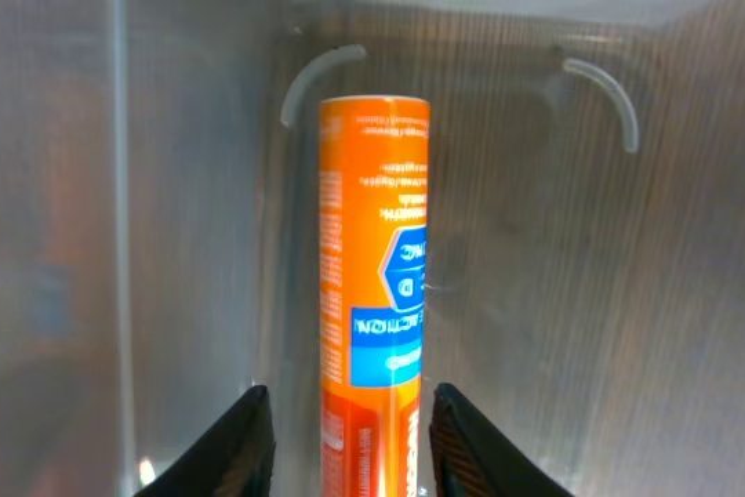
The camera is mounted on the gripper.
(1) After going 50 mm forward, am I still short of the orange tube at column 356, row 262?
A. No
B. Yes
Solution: A
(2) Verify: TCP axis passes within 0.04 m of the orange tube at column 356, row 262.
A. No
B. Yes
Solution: B
